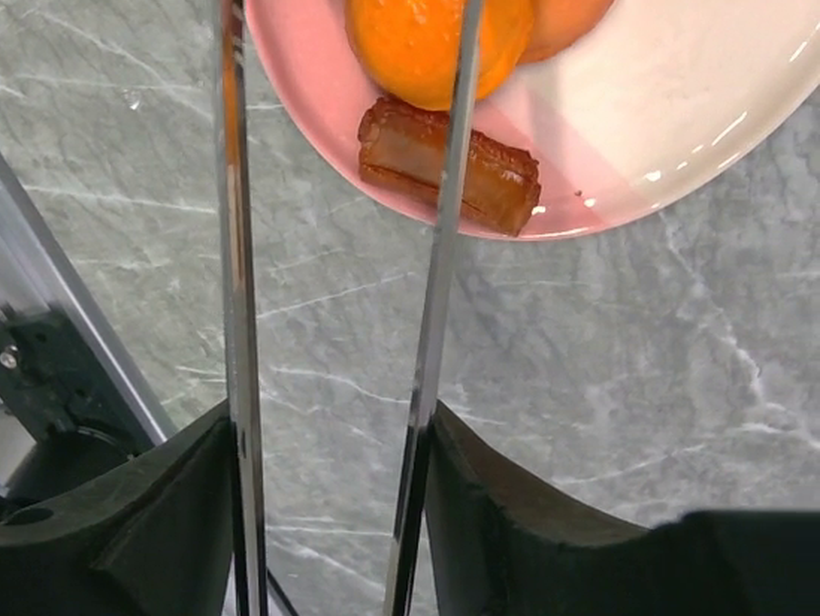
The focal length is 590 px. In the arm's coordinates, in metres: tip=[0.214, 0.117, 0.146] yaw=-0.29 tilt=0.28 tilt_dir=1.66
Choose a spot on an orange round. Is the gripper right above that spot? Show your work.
Orange round: pixel (439, 24)
Going straight down, the gripper lands at: (376, 199)
Offset right in the image ≈ 0.022 m
Offset up in the image ≈ 0.074 m
Image right, in the arm's axes = (cos(yaw), sin(yaw)) = (cos(-0.29), sin(-0.29)) = (0.958, -0.286)
Image up, in the arm's axes = (-sin(yaw), cos(yaw)) = (0.286, 0.958)
Move = offset right × image right + offset up × image up = 0.022 × (0.958, -0.286) + 0.074 × (0.286, 0.958) = (0.042, 0.065) m
New position = tip + move = (0.214, 0.117) + (0.042, 0.065) = (0.256, 0.182) m
Length of the move = √(0.042² + 0.065²) = 0.077 m
Lined up (within 0.02 m)? 0.077 ≥ 0.02, so no
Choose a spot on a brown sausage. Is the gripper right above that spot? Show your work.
Brown sausage: pixel (405, 147)
Going straight down, the gripper lands at: (376, 199)
Offset right in the image ≈ 0.012 m
Offset up in the image ≈ 0.030 m
Image right, in the arm's axes = (cos(yaw), sin(yaw)) = (cos(-0.29), sin(-0.29)) = (0.958, -0.286)
Image up, in the arm's axes = (-sin(yaw), cos(yaw)) = (0.286, 0.958)
Move = offset right × image right + offset up × image up = 0.012 × (0.958, -0.286) + 0.030 × (0.286, 0.958) = (0.020, 0.025) m
New position = tip + move = (0.214, 0.117) + (0.020, 0.025) = (0.234, 0.142) m
Length of the move = √(0.020² + 0.025²) = 0.032 m
Lined up (within 0.02 m)? 0.032 ≥ 0.02, so no
